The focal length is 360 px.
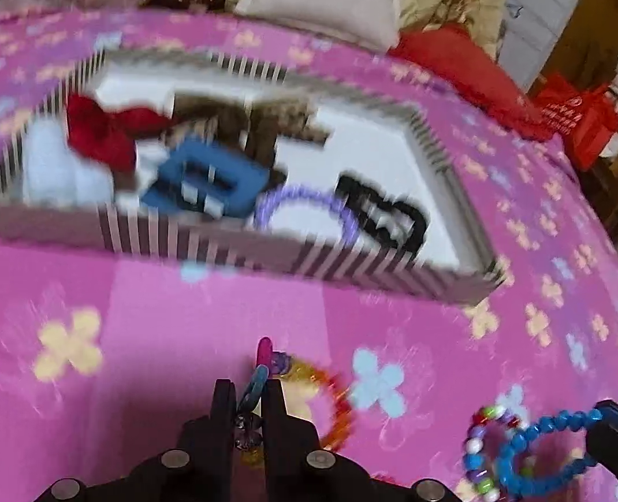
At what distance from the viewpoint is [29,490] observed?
0.088 m

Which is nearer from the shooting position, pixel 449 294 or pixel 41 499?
pixel 41 499

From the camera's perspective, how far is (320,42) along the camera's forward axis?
550 millimetres

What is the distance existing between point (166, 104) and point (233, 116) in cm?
8.5

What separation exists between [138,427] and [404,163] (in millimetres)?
317

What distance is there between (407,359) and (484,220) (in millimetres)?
211

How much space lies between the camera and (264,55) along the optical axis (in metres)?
0.430

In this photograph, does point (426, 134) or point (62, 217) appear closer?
point (62, 217)

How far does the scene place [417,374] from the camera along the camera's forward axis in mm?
193

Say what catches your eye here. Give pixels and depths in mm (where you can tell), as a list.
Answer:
- purple bead bracelet [308,199]
- blue clip [204,185]
- red bow [103,130]: 184 mm
- multicoloured bead bracelet [481,457]
- orange-and-yellow bead bracelet [339,400]
- blue bead bracelet [539,454]

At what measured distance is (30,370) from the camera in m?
0.121

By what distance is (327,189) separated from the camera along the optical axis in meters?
0.269

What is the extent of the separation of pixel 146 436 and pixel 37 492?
59 mm

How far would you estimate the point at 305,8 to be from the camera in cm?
70.2

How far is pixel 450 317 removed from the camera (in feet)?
0.760

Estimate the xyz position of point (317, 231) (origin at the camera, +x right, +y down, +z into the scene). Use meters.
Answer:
(0.006, -0.013, 0.235)

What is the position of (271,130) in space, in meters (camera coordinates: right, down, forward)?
(-0.026, -0.091, 0.255)

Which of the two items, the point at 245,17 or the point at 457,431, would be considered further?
the point at 245,17
